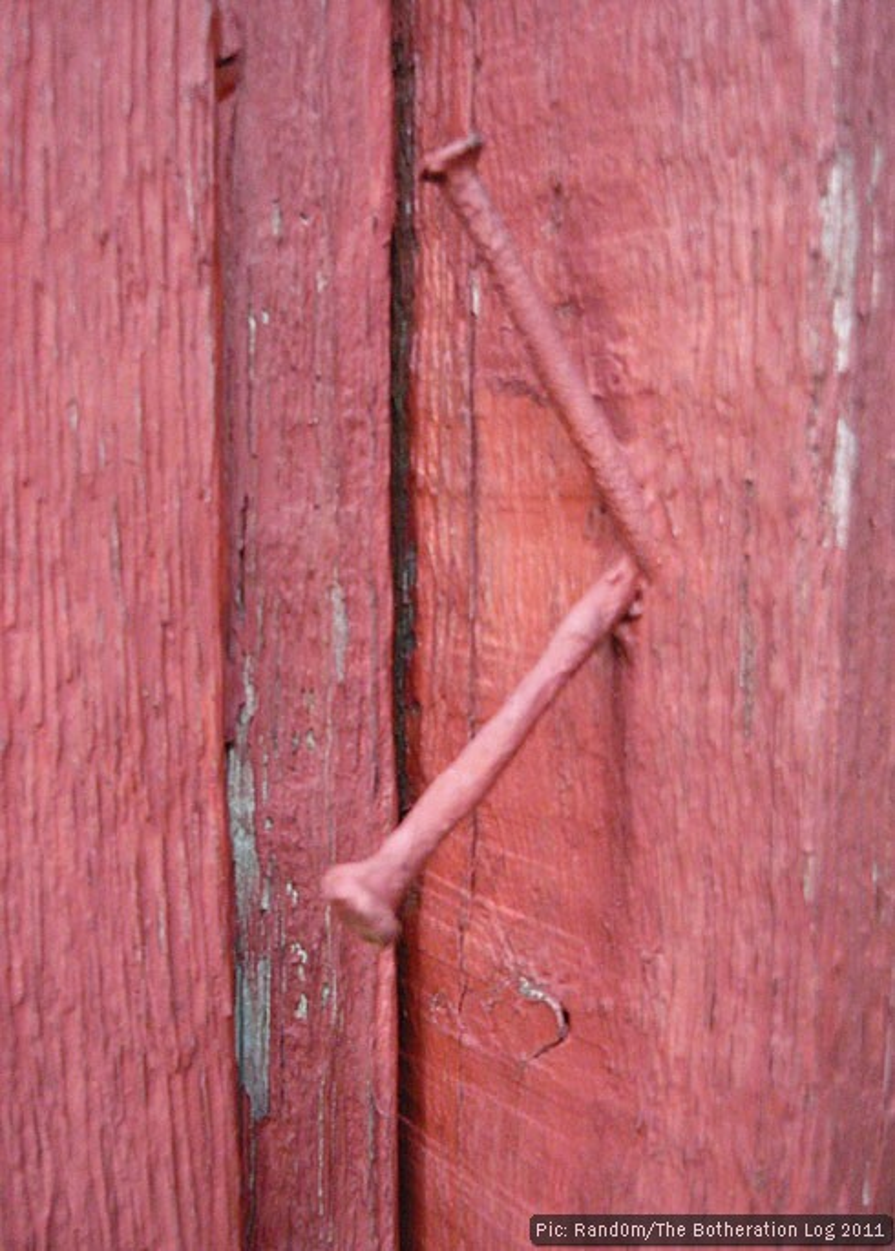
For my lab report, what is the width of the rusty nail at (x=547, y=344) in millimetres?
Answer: 5 millimeters
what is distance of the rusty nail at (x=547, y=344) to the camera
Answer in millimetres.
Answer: 228 millimeters
